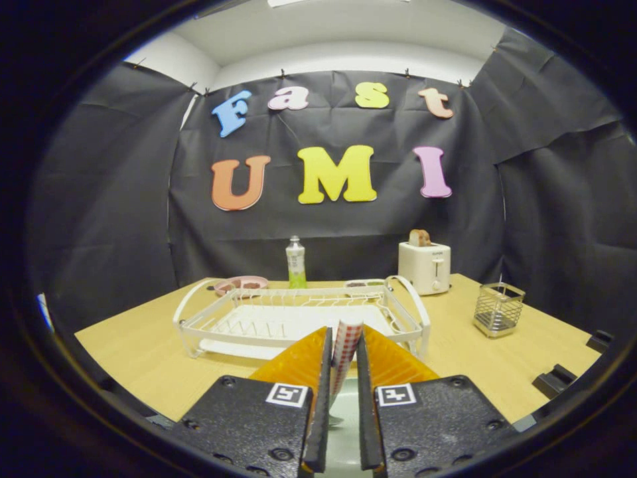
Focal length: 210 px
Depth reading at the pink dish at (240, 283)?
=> 806 mm, roughly.
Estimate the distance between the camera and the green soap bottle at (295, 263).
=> Depth: 703 mm.
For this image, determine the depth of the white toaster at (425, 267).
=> About 585 mm from the camera.
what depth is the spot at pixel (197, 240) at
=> 989 mm.
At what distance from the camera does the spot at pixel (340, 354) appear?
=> Somewhere near 110 mm.
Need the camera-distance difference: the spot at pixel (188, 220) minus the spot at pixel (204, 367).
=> 738 mm behind.
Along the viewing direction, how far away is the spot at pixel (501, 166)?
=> Roughly 772 mm from the viewpoint.
